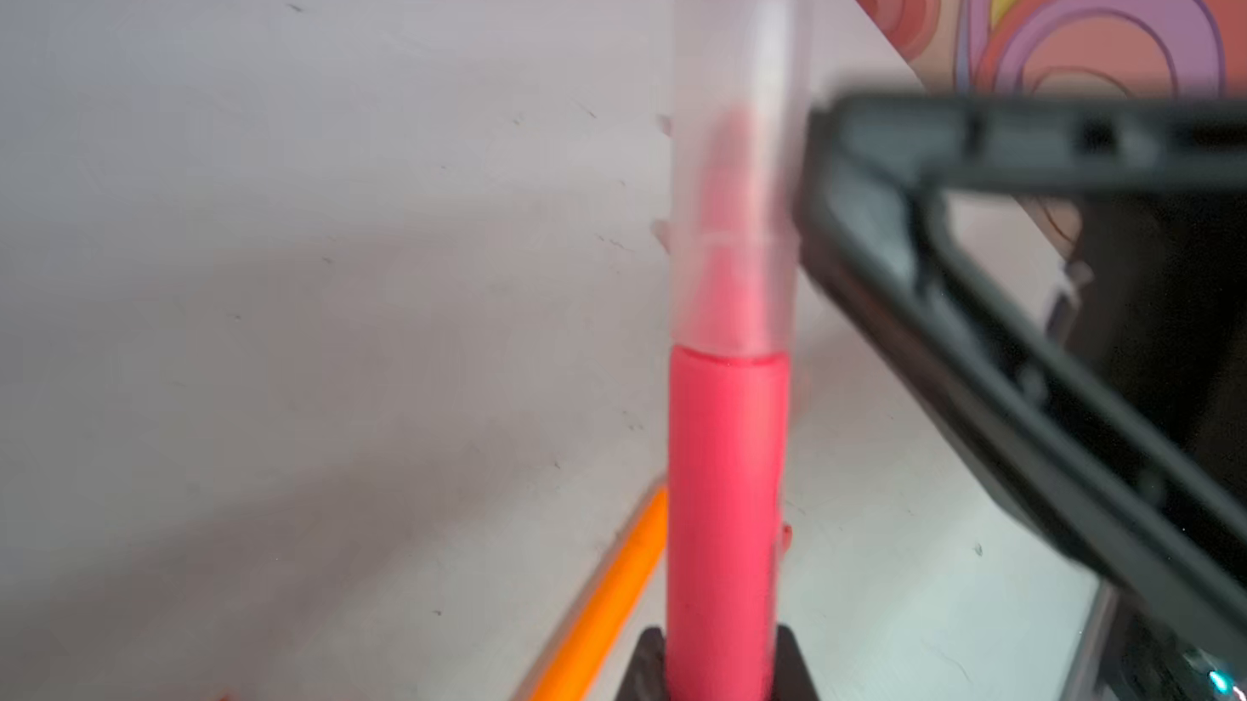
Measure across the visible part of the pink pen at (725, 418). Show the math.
True size ≈ 1.3 cm
Edges: (670, 416), (785, 422)
Size in the image = √((785 - 670)² + (422 - 416)²) = 115 px
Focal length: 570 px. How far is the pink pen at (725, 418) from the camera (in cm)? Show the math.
Depth = focal length × true size / size in the image = 570 × 1.3 / 115 = 6.4 cm
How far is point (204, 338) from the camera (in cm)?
19.4
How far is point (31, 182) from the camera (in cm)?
19.1
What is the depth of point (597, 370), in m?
0.259
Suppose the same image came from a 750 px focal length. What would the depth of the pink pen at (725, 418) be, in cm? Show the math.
Depth = focal length × true size / size in the image = 750 × 1.3 / 115 = 8.5 cm
